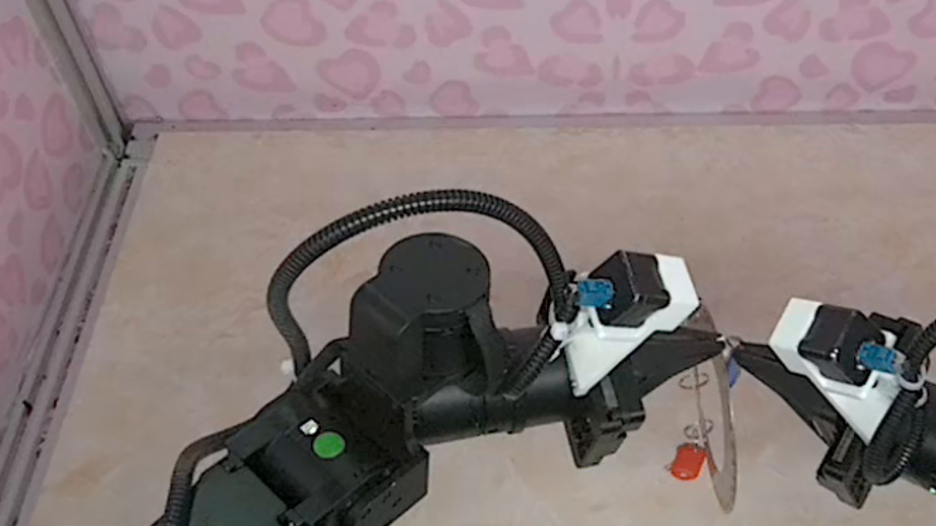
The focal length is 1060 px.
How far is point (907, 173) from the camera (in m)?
1.187
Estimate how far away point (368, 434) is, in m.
0.548
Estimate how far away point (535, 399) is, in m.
0.584
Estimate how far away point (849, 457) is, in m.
0.575
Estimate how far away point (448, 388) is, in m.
0.571
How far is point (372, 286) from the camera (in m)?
0.522
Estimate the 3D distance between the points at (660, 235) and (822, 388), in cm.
58.0
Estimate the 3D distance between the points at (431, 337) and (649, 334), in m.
0.114
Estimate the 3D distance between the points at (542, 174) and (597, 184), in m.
0.063
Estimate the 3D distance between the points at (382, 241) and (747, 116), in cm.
45.6
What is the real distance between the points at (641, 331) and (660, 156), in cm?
66.5
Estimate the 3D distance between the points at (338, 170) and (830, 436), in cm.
73.5
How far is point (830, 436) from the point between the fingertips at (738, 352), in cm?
7.8
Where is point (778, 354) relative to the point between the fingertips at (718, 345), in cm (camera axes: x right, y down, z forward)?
1.8, -0.7, -9.1
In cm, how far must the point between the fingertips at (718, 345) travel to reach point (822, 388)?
10.3
